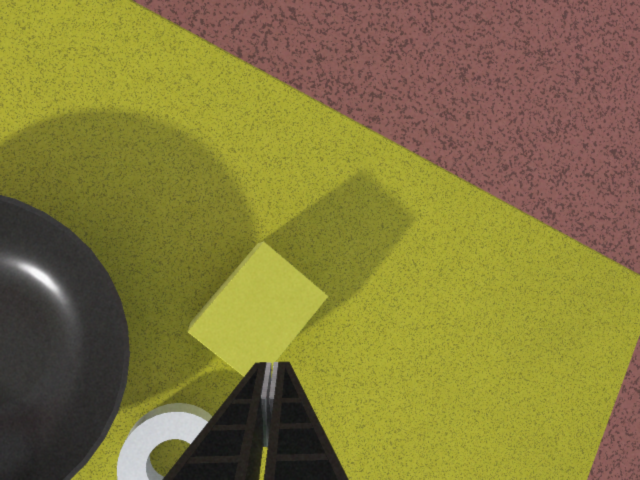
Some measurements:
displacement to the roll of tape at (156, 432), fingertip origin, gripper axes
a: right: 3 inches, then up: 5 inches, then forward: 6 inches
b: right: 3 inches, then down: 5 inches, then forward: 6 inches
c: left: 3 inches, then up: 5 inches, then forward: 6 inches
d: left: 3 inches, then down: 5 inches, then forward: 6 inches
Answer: d
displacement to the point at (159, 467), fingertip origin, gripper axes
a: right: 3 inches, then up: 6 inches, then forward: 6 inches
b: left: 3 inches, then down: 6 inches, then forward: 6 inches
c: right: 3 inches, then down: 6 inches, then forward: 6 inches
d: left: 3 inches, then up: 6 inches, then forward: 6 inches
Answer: b
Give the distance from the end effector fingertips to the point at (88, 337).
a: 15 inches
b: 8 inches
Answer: b
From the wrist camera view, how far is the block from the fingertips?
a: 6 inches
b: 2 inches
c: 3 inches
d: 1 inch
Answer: a
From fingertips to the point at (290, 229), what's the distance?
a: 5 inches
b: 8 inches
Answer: b
